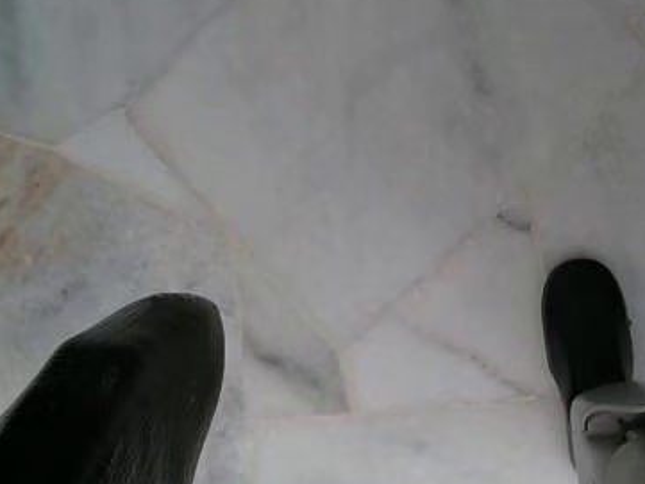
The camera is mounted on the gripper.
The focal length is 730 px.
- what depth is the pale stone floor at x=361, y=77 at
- 68.2 centimeters.
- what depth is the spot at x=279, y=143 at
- 70.4 centimeters.
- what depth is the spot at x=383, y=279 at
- 67.6 centimeters.
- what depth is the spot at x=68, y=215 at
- 77.1 centimeters.
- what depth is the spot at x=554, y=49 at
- 63.1 centimeters.
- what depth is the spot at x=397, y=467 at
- 67.6 centimeters.
